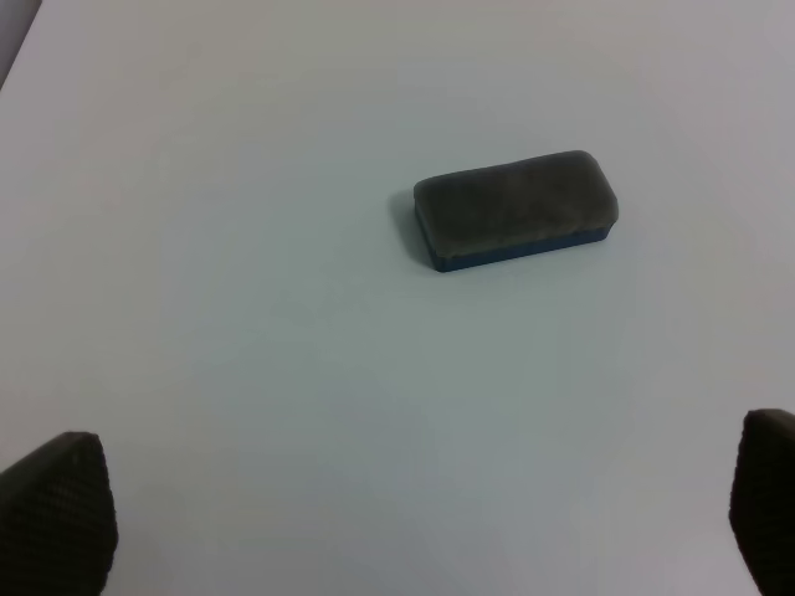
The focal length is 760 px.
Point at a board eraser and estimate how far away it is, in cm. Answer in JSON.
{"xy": [544, 204], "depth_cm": 43.4}
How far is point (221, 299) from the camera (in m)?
0.413
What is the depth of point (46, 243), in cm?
42.5
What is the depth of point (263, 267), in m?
0.426
